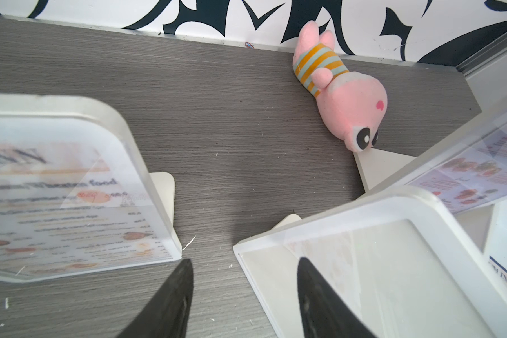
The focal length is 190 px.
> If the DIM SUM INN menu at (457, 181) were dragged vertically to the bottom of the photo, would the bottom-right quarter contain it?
Yes.
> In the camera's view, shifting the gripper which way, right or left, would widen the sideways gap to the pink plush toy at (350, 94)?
Left.
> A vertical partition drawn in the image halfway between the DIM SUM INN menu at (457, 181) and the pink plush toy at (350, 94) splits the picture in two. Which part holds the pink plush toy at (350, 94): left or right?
Left.
